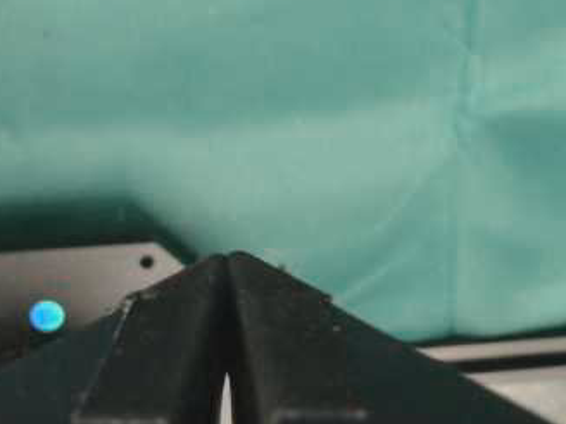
Which one is closer to the lens, the surface at (x=45, y=300) or the surface at (x=518, y=319), in this image?
Answer:
the surface at (x=45, y=300)
From where this photo was taken, how far away is the surface at (x=489, y=45) (centimetres)? Round it. Say it as you would aloud.
Answer:
thirty-six centimetres
Please report the distance between the lens and the surface at (x=399, y=252). In centimetres, please. Round it. Say it as you would aloud.
Answer:
thirty-nine centimetres
Is the surface at (x=377, y=288) more distant from the camera than 25 centimetres? Reply YES or NO.
Answer:
YES
Give me the depth of the surface at (x=508, y=121). In centimetres, please. Round it. Say it as you would aloud.
Answer:
thirty-eight centimetres
If you stretched a string from the surface at (x=508, y=121) straight to the surface at (x=518, y=319), how long would it be (centimetres)? Round it. Say it as you would aloud.
Answer:
eight centimetres
